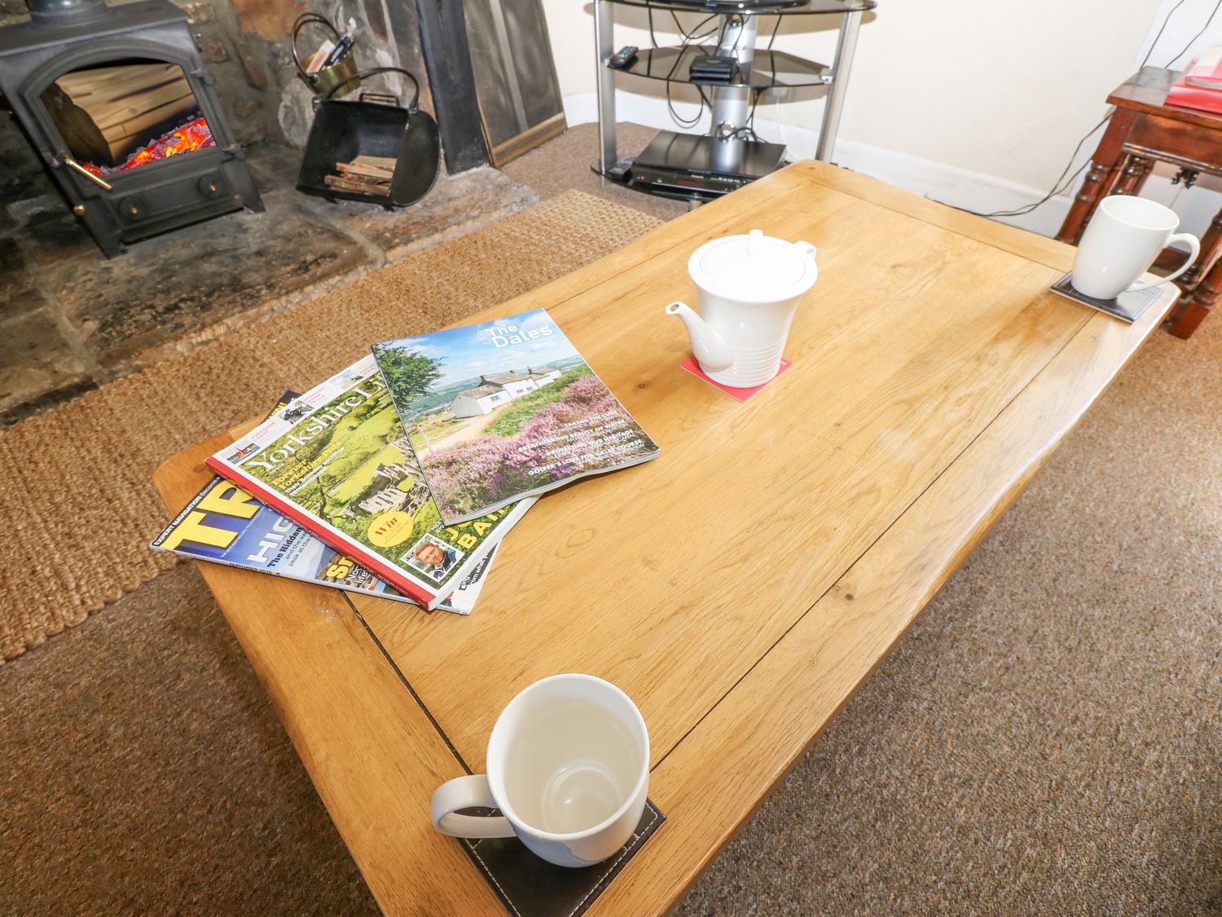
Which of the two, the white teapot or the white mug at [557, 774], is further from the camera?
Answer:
The white teapot.
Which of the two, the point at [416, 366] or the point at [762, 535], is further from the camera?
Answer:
The point at [416, 366].
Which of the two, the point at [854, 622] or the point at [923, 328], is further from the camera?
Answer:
The point at [923, 328].
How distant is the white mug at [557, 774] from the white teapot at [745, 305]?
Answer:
38.0 cm.
